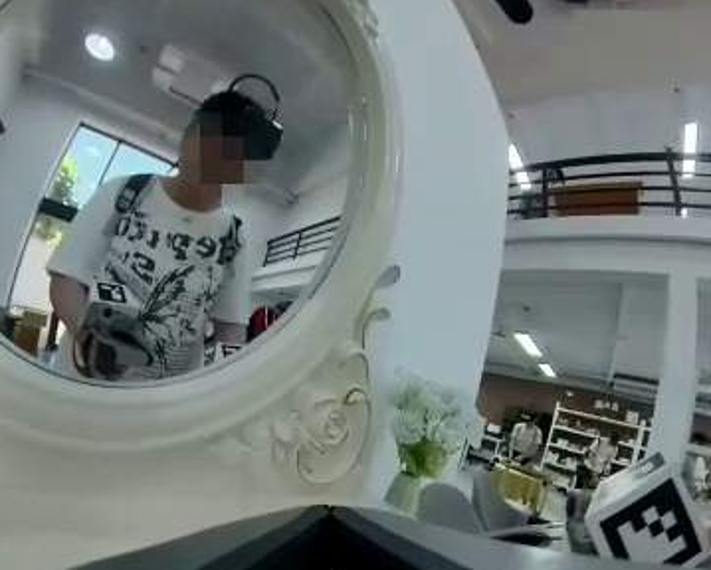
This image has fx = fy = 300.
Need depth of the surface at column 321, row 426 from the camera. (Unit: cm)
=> About 30.8 cm.
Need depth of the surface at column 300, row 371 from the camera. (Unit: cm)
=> About 29.2 cm.
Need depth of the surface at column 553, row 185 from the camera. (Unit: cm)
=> About 291.2 cm.
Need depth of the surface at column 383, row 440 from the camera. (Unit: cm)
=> About 40.6 cm.
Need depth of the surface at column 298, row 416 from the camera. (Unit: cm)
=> About 29.3 cm.
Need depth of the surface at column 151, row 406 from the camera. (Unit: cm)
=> About 19.4 cm.
